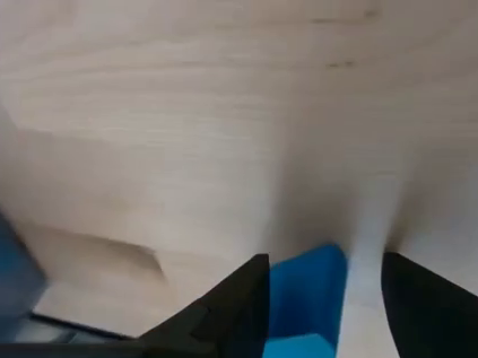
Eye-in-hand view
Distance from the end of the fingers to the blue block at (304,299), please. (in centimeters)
1.2 cm.
